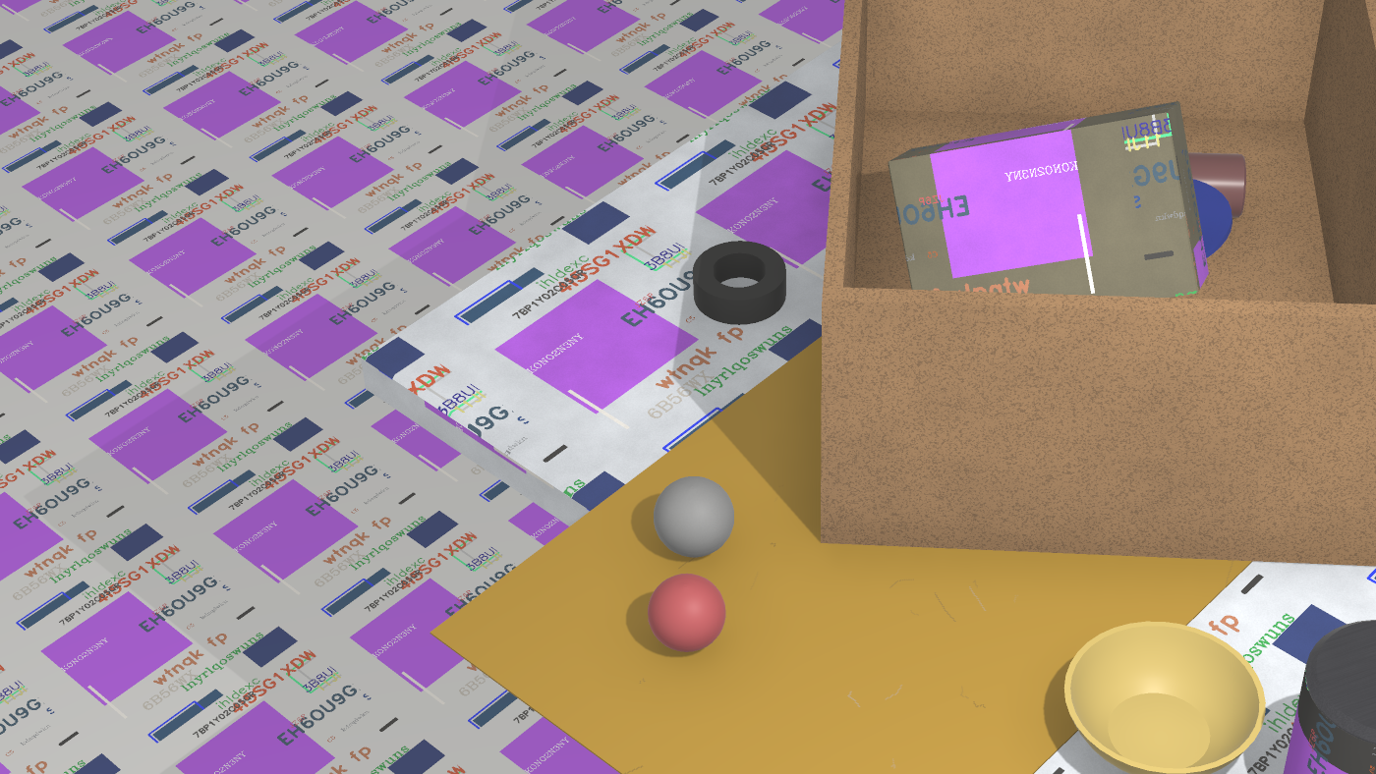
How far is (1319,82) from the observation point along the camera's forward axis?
149.5 centimetres

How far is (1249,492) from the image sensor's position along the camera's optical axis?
1.237 metres

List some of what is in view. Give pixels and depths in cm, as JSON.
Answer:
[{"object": "ball", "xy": [694, 517], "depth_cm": 125.6}]

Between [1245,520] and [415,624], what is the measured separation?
38.51 inches

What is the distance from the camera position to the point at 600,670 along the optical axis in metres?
1.228

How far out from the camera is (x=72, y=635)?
2070mm

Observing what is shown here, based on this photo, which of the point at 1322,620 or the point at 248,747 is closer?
the point at 1322,620

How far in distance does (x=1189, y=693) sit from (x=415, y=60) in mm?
1678

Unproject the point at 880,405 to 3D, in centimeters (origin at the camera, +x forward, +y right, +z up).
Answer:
(121.9, 9.7, -0.9)

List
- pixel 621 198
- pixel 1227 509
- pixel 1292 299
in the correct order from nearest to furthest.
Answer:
pixel 1227 509, pixel 1292 299, pixel 621 198

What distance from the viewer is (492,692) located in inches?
79.00

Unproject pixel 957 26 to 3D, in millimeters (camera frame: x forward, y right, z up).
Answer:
(1524, 170, 228)

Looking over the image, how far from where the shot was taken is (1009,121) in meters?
1.559

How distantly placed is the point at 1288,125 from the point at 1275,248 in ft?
0.417

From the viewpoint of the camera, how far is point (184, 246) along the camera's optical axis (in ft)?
8.077

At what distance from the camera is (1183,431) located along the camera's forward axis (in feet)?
3.978

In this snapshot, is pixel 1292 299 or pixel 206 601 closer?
pixel 1292 299

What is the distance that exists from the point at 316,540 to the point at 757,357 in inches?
33.14
